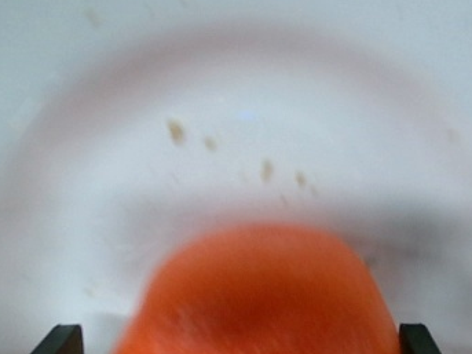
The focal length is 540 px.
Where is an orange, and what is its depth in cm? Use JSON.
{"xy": [251, 328], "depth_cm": 12.0}
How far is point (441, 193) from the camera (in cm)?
16.5
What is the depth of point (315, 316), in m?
0.123
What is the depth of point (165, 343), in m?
0.120
